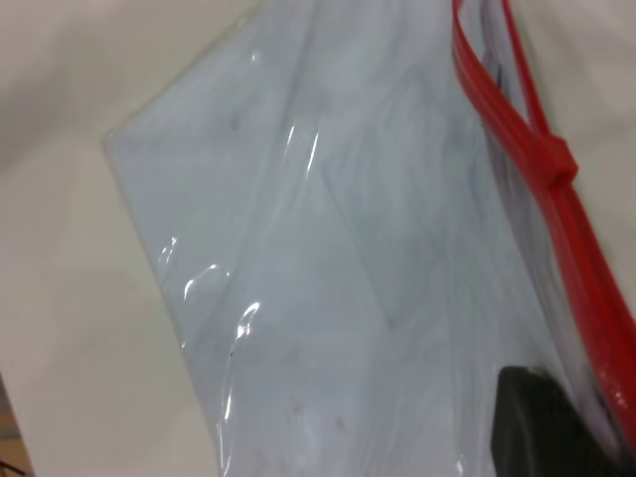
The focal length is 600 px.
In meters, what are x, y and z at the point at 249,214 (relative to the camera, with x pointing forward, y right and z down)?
(0.311, -0.032, -0.015)

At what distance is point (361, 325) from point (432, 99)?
10.9cm

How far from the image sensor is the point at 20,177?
0.397m

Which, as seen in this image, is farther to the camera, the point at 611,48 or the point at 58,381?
the point at 58,381

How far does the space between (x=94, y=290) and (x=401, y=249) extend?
0.598ft

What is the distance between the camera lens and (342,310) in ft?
0.913

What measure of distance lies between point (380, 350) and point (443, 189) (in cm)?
7.7

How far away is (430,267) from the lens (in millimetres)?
265

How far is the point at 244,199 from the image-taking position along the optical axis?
31.5cm

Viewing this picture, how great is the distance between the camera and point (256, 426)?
285 mm

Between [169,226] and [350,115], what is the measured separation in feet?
0.382

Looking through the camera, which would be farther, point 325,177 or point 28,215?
point 28,215

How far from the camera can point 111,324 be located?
1.103 feet

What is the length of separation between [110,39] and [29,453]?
253 mm

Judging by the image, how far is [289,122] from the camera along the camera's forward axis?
1.023 ft

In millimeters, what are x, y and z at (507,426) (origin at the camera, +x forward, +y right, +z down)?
(101, 32, 30)

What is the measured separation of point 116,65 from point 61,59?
5.2 cm

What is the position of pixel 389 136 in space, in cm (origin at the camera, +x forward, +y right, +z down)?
(28.6, 3.6, -5.1)

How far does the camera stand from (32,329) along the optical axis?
1.191 ft

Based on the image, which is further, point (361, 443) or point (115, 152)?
point (115, 152)

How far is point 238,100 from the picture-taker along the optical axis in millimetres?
329
